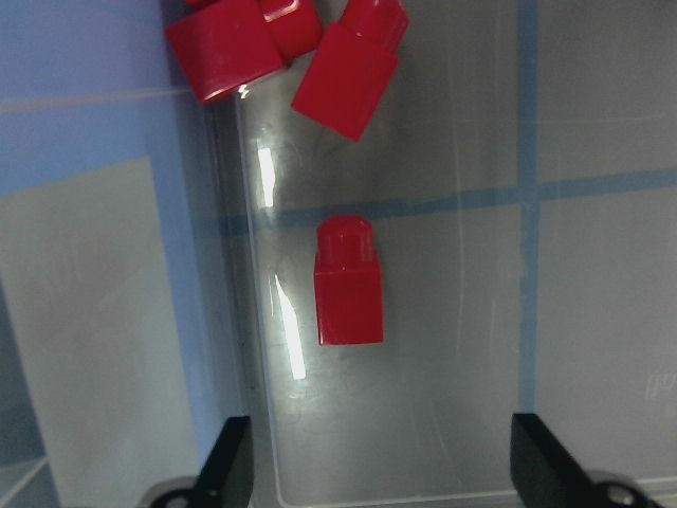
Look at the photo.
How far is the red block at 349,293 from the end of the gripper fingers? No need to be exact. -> 7 centimetres
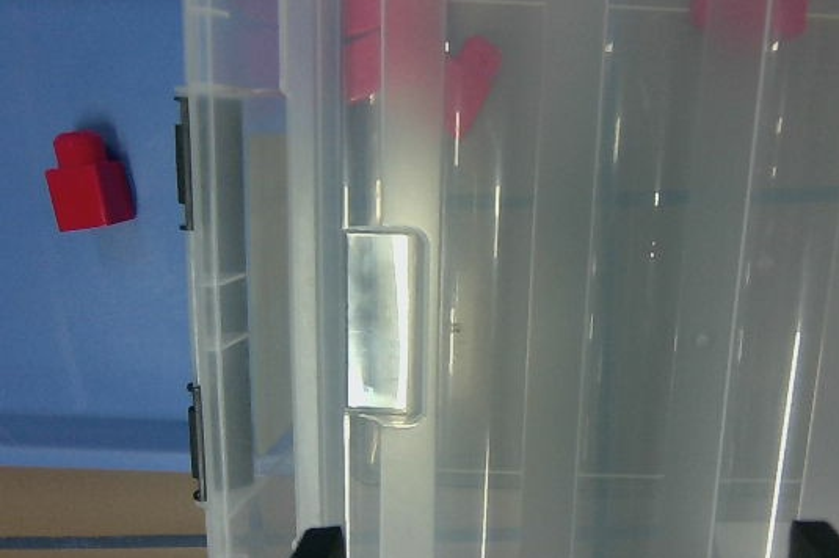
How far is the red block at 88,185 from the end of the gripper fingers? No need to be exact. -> 38 centimetres
